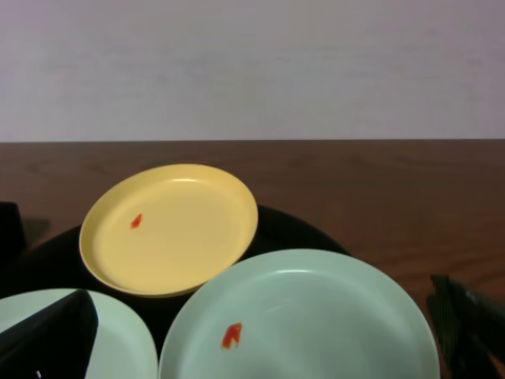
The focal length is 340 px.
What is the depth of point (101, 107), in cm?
60.8
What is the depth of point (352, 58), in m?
0.543
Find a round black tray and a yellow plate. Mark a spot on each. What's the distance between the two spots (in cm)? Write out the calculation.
Round black tray: pixel (57, 253), depth ~ 35.3 cm
Yellow plate: pixel (173, 226), depth ~ 37.4 cm
Offset across the image ~ 11.9 cm
Depth offset = 37.4 - 35.3 = 2.1 cm
Straight-line distance = sqrt(offset across the image**2 + depth offset**2) = sqrt(11.9**2 + 2.1**2) = 12.1 cm
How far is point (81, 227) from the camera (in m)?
0.352
